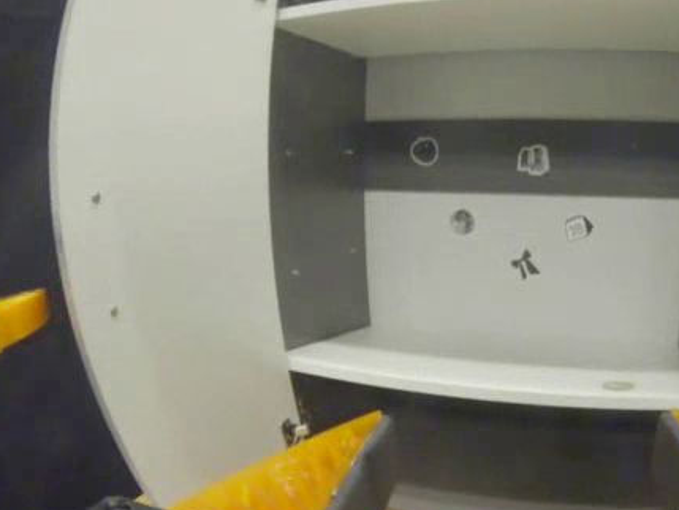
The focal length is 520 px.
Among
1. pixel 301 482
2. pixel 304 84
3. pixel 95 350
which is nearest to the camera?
pixel 301 482

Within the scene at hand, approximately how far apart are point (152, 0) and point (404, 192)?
1.329ft

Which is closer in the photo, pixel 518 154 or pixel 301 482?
pixel 301 482

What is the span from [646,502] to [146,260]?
550 millimetres

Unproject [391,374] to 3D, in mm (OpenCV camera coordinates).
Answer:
(43, 124, 455)

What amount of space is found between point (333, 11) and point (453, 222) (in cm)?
32.3

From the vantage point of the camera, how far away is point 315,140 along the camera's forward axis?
0.539 metres

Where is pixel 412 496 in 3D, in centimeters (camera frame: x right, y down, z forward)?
(6.1, 31.4, 52.3)

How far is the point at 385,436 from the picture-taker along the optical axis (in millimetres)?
144

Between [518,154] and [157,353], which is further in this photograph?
[518,154]

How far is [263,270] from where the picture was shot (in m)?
0.482

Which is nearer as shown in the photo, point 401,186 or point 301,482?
point 301,482

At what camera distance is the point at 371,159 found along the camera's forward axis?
2.088ft

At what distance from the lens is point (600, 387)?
380 mm

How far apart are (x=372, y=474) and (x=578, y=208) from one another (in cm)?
50.1

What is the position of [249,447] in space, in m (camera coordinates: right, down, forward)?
(-0.102, 0.210, 0.468)

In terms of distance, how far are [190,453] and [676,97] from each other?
0.638 meters

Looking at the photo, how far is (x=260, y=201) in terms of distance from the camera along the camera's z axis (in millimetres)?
469

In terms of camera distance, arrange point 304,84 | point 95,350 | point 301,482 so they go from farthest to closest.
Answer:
point 304,84, point 95,350, point 301,482

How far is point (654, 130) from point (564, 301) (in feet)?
0.850

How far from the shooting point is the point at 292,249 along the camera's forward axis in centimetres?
52.5

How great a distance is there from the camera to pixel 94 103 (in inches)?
12.13

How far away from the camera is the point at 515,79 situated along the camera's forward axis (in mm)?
526
